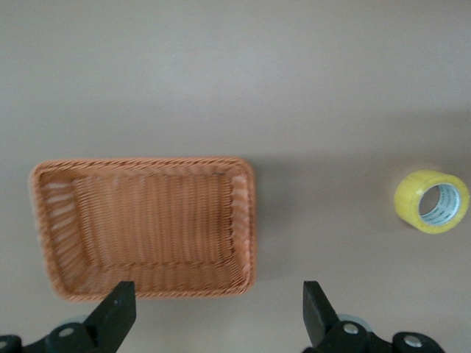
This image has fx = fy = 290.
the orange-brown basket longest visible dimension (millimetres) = 343
